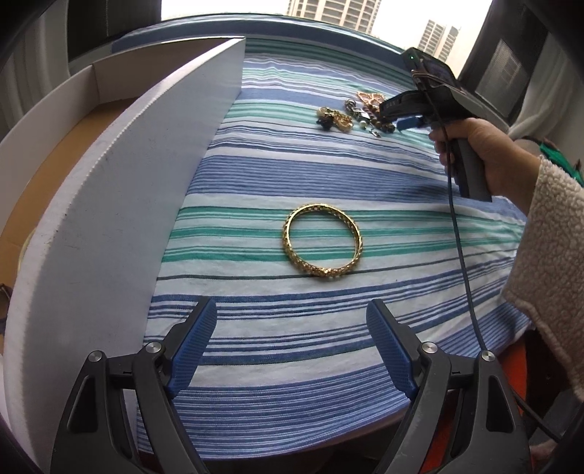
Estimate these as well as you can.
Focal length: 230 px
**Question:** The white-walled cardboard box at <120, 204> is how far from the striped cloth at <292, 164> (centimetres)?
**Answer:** 17.5

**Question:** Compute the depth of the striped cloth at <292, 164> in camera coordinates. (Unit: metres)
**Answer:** 0.227

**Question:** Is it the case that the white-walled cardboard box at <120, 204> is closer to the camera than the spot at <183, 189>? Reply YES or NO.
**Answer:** YES

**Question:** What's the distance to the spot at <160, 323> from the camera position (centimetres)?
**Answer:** 12.6

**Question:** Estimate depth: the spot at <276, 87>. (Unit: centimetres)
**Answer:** 33.8

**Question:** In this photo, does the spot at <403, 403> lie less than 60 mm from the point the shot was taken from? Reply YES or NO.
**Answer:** NO

